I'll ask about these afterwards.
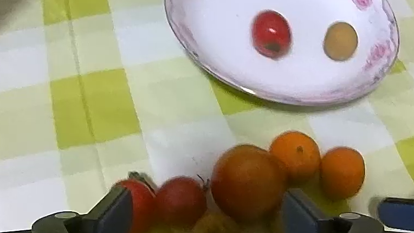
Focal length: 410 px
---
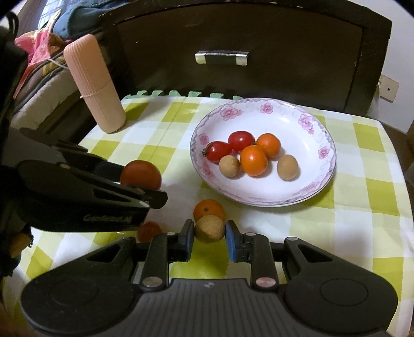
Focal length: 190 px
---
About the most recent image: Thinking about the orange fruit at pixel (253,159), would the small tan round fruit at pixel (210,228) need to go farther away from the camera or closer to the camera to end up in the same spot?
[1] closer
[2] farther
2
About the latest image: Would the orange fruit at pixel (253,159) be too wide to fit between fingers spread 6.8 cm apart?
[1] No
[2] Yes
1
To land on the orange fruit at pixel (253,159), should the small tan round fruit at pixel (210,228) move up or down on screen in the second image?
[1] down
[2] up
2
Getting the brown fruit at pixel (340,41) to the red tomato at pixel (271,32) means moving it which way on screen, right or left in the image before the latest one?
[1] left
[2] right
1
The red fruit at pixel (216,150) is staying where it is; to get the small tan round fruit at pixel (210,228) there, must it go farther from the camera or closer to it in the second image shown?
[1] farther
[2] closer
1
